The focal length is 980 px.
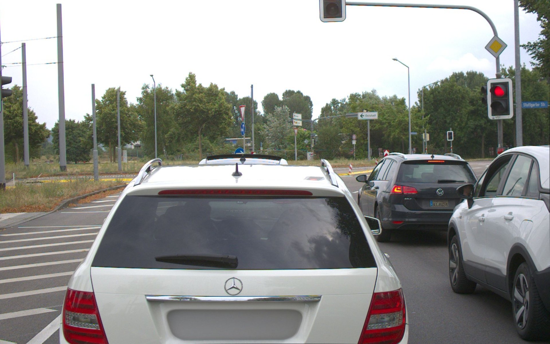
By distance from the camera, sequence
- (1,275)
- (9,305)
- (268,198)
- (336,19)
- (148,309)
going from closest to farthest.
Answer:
(148,309)
(268,198)
(9,305)
(1,275)
(336,19)

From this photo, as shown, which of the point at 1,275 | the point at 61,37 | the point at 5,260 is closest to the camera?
the point at 1,275

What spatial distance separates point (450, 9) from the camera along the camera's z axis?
2418cm

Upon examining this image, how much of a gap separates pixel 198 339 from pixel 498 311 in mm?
5799

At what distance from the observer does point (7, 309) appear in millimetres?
9440

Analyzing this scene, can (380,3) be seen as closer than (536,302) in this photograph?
No

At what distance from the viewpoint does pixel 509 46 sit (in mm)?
23901

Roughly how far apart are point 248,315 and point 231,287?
0.14 meters

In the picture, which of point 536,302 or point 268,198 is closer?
point 268,198

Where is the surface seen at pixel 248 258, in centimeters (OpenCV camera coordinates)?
(-11, 39, 434)

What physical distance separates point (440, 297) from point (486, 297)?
49cm

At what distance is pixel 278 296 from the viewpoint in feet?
14.0

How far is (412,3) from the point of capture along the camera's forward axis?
2425 centimetres

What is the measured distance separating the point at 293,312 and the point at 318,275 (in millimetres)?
218

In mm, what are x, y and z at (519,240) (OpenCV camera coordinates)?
(2039, 587, 8122)

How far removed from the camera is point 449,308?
31.5 feet

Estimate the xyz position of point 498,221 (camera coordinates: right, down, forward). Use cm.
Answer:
(205, 48, 893)

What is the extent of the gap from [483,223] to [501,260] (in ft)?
2.67

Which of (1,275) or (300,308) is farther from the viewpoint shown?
(1,275)

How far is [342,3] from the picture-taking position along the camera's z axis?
2404 centimetres

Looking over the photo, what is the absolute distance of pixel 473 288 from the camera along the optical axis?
402 inches

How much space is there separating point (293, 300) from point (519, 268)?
14.1 feet

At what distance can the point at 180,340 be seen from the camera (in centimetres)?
429
